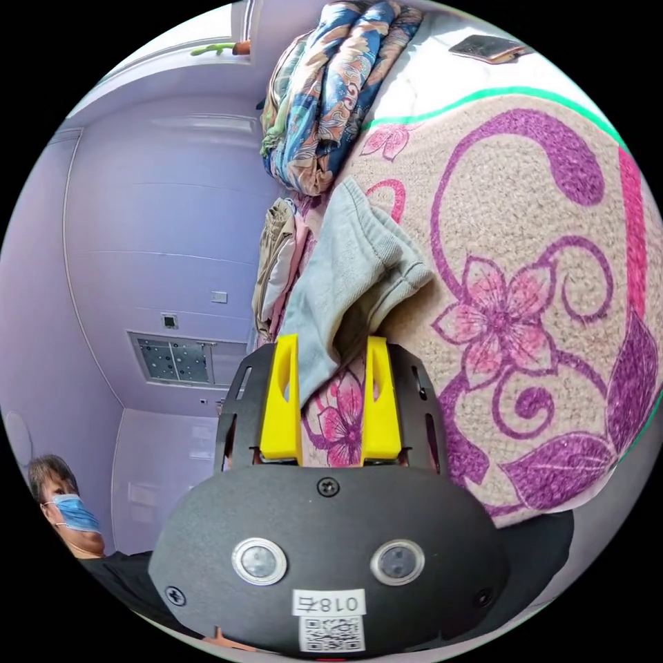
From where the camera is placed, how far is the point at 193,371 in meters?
2.101

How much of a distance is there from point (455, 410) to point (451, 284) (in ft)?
0.258

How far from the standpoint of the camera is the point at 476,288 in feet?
0.302

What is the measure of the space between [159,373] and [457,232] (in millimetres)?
3009

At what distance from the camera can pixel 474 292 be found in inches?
3.67

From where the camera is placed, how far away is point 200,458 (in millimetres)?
2201

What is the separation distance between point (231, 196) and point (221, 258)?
51.2 cm

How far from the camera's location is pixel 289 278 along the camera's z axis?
0.505 meters

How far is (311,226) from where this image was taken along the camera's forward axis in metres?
0.430

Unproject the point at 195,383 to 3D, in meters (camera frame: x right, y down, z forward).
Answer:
(-1.835, 0.623, 2.234)

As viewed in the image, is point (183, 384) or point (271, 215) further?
point (183, 384)

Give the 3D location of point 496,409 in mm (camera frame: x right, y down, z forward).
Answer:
(91, 39, 80)

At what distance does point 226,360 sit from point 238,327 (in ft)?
1.767

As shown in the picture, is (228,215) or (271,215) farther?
(228,215)

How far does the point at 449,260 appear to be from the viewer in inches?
4.26

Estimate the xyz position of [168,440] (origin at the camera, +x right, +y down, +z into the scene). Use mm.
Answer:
(-2508, 1588, 2150)

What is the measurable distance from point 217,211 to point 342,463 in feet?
5.564

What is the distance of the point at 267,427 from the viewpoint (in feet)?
0.216

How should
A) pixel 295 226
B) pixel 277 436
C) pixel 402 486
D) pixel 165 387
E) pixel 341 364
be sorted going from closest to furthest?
pixel 402 486, pixel 277 436, pixel 341 364, pixel 295 226, pixel 165 387

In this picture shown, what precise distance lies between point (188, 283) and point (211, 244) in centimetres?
42.3

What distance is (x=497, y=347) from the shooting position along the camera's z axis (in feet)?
0.269

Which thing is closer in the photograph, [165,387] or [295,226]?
[295,226]

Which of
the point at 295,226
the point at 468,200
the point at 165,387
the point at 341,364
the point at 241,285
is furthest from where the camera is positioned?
the point at 165,387
